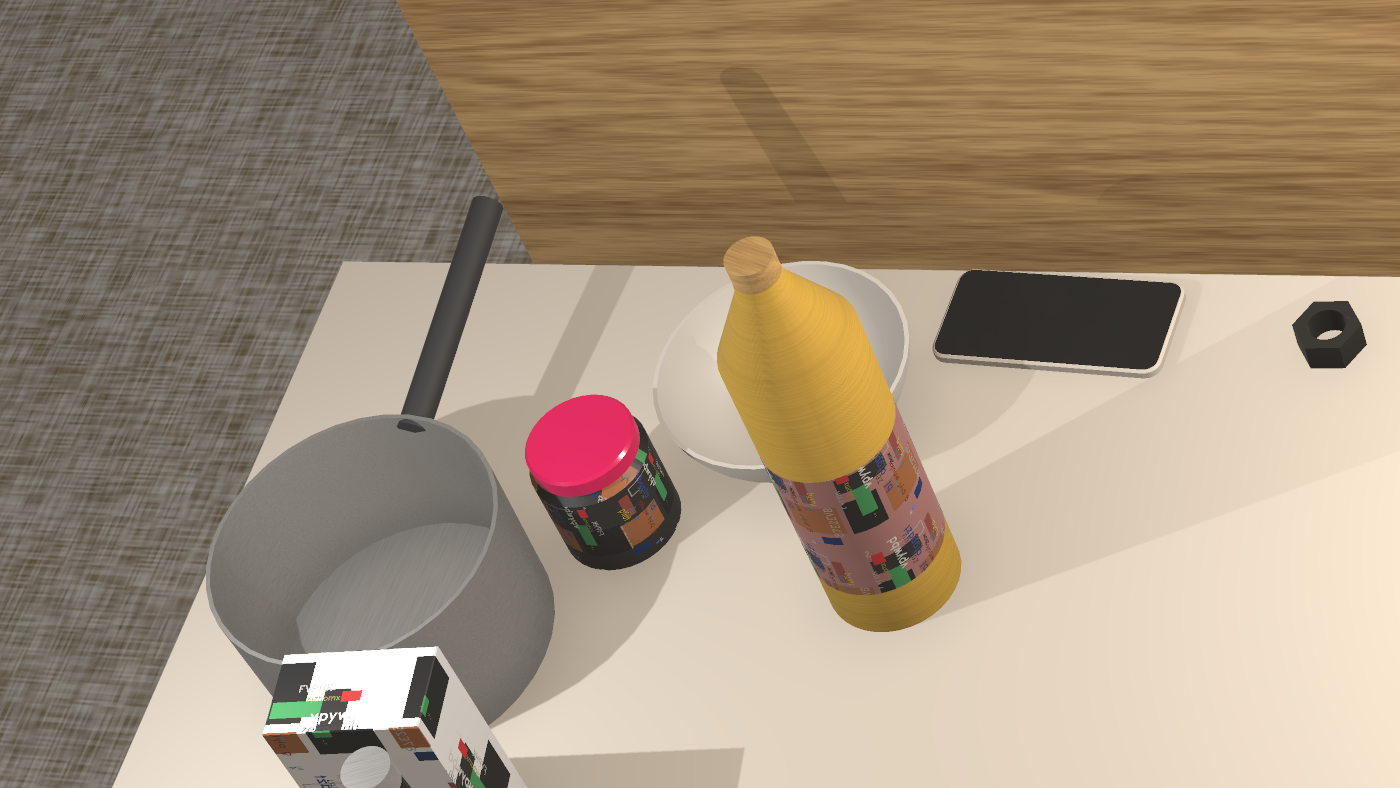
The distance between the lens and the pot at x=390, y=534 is 8 feet.
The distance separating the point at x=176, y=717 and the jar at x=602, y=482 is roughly 1 foot.
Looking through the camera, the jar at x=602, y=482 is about 7 feet away.
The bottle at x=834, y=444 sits 7 feet from the camera.
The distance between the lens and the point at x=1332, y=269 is 9 feet.
